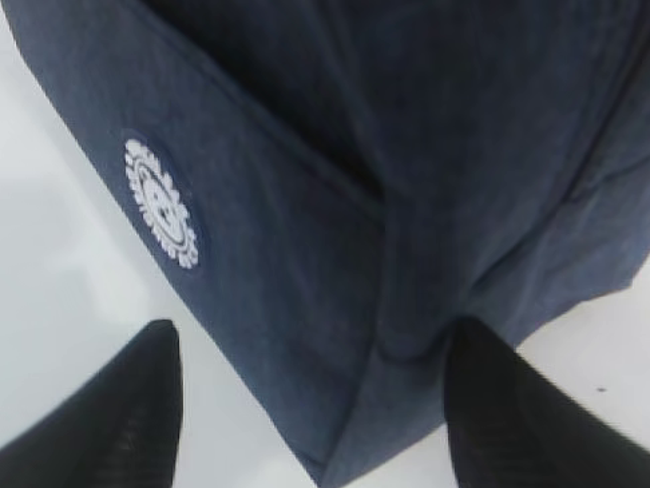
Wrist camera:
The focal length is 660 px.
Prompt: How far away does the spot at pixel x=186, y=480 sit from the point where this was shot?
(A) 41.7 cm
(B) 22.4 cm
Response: (B) 22.4 cm

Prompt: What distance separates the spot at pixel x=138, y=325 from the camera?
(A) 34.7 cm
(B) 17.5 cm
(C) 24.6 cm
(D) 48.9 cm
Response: (C) 24.6 cm

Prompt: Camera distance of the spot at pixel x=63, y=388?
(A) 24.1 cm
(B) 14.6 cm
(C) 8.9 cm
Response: (A) 24.1 cm

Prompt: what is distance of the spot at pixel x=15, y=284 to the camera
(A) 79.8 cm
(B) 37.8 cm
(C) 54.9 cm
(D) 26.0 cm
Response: (D) 26.0 cm

